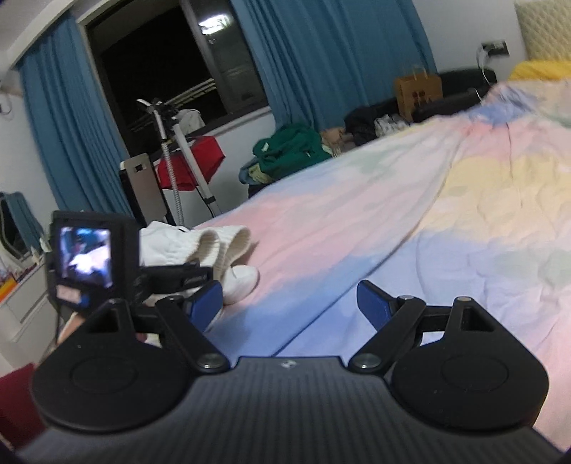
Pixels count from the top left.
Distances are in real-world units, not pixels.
The segment joining the spot at (326,142) and the spot at (507,303) has a length of 1.5 meters.
Judging by eye, the spot at (326,142) is 1.6 meters from the camera.
The estimated depth of the spot at (510,304) from the camera is 0.2 meters.
In this image, the depth of the spot at (507,303) is roughly 0.2 meters.
The estimated depth of the spot at (224,152) from the camera is 1.8 meters.
Along the camera's viewing axis, the spot at (328,18) is 1.5 meters out.
Judging by eye, the spot at (184,85) is 1.8 meters from the camera.
